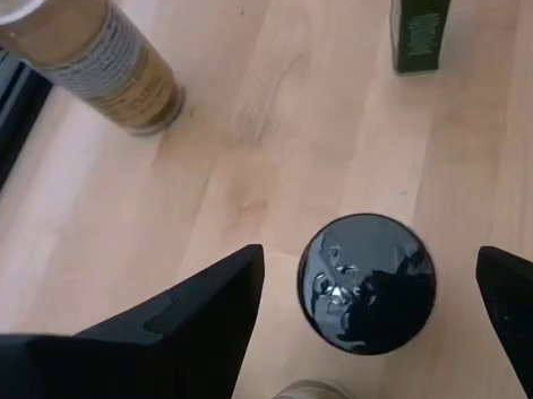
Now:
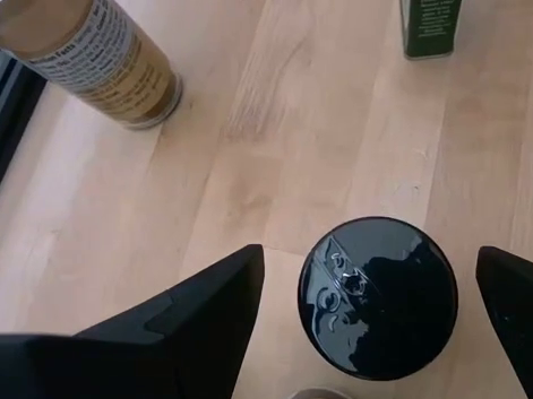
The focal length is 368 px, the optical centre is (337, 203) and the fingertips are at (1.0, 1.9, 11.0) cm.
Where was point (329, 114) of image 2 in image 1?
[324, 124]
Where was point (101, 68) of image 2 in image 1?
[110, 77]
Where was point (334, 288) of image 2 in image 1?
[329, 275]
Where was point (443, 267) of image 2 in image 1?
[426, 261]
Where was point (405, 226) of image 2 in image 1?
[394, 223]
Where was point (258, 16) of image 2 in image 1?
[258, 30]
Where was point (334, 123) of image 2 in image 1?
[328, 133]
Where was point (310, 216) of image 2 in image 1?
[305, 218]
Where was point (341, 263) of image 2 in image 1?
[335, 253]
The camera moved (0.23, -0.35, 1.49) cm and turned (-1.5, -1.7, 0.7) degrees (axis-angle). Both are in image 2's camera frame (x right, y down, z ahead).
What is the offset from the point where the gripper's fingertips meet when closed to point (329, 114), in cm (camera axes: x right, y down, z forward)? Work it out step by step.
In image 1: (324, 124)
Lens distortion: small
Corrected for the turn = (324, 124) rotated by (1.5, 1.7, -0.7) degrees = (334, 114)
Disparity in x = 334 - 329 = 5 px, too small to triangulate
Depth: about 23.8 cm
Right of the camera = (x - centre x) * depth / focal length = (329 - 337) * 23.8 / 368 = -0.5 cm
Down from the camera = (y - centre y) * depth / focal length = (114 - 203) * 23.8 / 368 = -5.8 cm
From the fingertips = (right, down, depth) - fingertips = (-0.5, -5.8, 23.8) - (1.0, 1.9, 11.0) = (-1.5, -7.7, 12.8) cm
Between the fingers? no
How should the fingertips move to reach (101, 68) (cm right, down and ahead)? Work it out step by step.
In image 1: (110, 77)
Lens distortion: small
Corrected for the turn = (110, 77) rotated by (1.5, 1.7, -0.7) degrees = (121, 71)
Disparity in x = 121 - 101 = 20 px
Pixels from centre = 121 - 337 = -216 px
Depth = (focal length * move right - pixels from centre * move ahead) / disparity = (368 * 0.23 - (-216) * 1.49) / 20 = (84.64 - (-321.84)) / 20 = 406.48 / 20 = 20.3 cm
Right of the camera: about -13.2 cm
Down from the camera: about -7.6 cm
From the fingertips = (right, down, depth) - fingertips = (-13.2, -7.6, 20.3) - (1.0, 1.9, 11.0) = (-14.2, -9.5, 9.3) cm
Between the fingers? no
